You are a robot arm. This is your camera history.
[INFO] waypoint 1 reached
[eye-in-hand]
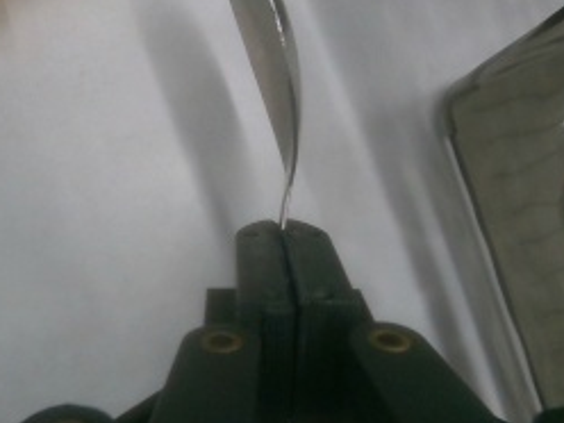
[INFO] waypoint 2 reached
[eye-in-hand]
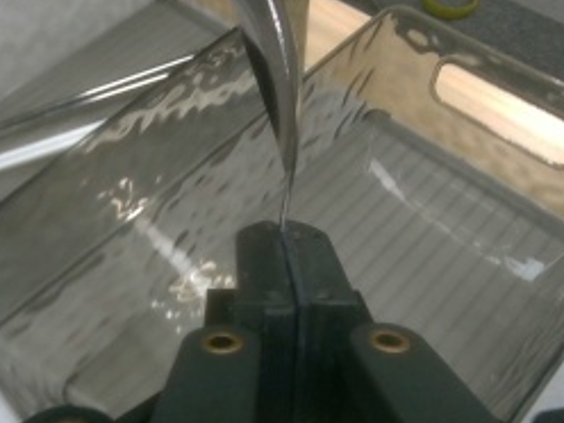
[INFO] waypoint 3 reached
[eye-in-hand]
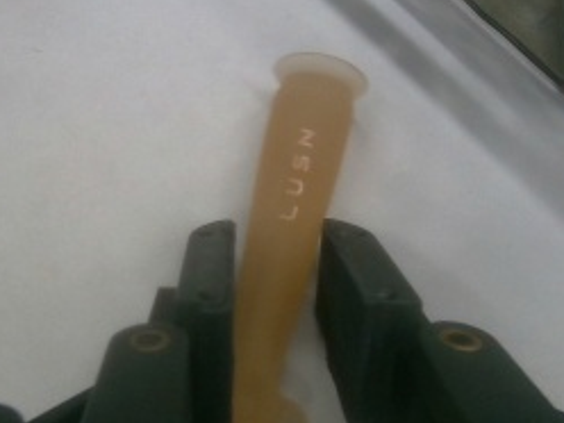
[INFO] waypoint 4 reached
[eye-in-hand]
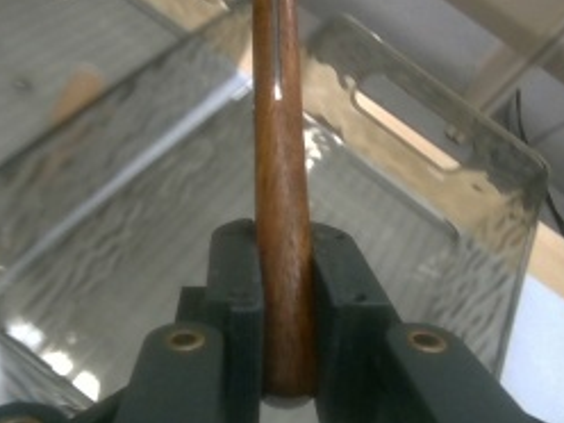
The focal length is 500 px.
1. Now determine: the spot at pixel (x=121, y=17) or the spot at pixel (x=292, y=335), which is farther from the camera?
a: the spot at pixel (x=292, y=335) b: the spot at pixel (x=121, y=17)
b
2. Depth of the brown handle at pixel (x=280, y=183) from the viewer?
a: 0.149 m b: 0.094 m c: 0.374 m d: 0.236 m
b
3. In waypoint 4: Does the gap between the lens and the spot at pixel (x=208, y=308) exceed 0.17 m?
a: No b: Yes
a
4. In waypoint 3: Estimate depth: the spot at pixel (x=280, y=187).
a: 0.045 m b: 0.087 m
b
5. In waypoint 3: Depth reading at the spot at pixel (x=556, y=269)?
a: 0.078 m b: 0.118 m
b
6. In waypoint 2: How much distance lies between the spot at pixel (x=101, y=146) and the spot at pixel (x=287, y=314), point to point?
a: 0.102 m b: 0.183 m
b
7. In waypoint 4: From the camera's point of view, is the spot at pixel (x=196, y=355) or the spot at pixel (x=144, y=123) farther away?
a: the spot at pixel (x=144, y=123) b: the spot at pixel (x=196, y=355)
a
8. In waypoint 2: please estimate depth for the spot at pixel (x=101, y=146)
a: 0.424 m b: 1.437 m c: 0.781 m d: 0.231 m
d
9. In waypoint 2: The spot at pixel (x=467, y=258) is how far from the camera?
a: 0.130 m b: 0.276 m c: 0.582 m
b
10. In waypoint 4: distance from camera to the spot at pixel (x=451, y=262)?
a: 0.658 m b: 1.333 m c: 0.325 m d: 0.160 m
c
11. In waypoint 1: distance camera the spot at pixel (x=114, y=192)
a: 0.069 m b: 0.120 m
b
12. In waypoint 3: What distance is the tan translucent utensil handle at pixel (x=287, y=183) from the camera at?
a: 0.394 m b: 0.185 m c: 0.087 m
c
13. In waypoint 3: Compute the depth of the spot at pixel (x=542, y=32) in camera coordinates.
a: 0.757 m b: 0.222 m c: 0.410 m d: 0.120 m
d
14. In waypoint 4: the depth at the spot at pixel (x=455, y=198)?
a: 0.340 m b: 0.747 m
a
